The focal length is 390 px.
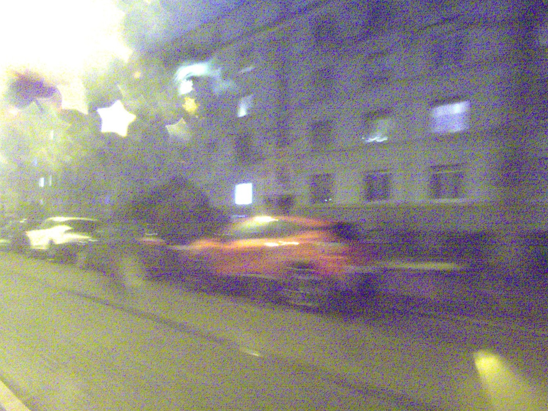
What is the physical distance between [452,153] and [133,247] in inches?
551

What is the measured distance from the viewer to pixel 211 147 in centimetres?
2984

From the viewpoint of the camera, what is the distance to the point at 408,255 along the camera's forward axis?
35.9 feet

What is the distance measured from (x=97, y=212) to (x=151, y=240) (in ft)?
120

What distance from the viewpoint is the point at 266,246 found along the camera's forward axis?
704 cm

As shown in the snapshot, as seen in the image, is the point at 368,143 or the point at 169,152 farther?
the point at 169,152

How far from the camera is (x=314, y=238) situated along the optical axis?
6.50 meters

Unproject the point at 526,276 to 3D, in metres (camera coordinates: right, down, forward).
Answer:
(5.47, 1.49, 8.18)

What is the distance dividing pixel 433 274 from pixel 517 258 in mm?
2204

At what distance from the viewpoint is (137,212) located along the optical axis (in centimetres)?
2903

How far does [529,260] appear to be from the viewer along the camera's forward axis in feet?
27.4

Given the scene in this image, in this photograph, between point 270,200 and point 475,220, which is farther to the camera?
point 270,200

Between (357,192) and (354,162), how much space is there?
5.19 feet

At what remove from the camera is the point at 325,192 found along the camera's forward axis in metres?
22.3

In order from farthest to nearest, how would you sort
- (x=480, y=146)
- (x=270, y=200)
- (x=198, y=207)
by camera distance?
1. (x=270, y=200)
2. (x=198, y=207)
3. (x=480, y=146)

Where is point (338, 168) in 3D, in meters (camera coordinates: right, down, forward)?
(3.59, -1.97, 21.49)

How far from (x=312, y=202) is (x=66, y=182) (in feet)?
127

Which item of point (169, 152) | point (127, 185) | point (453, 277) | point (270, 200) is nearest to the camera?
point (453, 277)

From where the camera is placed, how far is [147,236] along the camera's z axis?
384 inches

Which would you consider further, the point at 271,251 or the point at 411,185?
the point at 411,185

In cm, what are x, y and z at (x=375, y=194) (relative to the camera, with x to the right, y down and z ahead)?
(535, -57, 2026)

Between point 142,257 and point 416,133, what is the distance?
14.1 metres

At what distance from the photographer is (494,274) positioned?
27.8 ft
